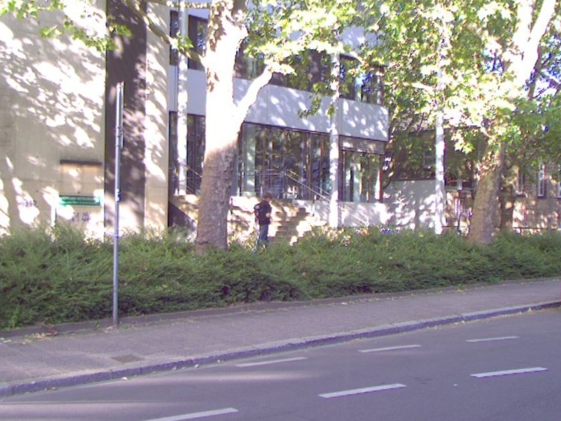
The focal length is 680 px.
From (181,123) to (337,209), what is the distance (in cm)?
796

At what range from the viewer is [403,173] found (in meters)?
50.8

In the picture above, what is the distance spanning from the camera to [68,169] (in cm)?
1739

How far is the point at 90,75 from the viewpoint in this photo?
17861 millimetres

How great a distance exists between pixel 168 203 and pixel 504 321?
12046 mm

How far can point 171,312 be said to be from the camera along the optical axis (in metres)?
9.90

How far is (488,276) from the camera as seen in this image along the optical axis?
54.6 feet

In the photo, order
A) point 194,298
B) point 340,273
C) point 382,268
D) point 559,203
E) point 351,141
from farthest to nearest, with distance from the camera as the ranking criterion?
point 559,203 → point 351,141 → point 382,268 → point 340,273 → point 194,298

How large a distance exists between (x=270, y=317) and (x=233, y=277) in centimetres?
97

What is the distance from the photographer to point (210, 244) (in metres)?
11.4

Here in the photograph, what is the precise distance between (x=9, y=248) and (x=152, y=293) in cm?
221

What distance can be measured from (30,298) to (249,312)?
3493mm

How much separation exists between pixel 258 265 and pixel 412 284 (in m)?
4.36

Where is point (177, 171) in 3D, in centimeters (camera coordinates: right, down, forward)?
(-325, -117, 2108)

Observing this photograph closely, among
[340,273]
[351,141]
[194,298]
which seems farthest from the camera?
[351,141]

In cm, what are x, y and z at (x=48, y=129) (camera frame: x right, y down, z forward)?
(-597, -200, 1697)

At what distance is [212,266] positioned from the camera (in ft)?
35.5

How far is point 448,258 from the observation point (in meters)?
16.0

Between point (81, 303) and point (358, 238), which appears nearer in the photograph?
point (81, 303)

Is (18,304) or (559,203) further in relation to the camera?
(559,203)

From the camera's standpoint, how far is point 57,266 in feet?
30.7

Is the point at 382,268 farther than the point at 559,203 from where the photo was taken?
No

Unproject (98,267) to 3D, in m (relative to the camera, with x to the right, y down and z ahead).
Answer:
(-2.68, 0.79, 9.74)
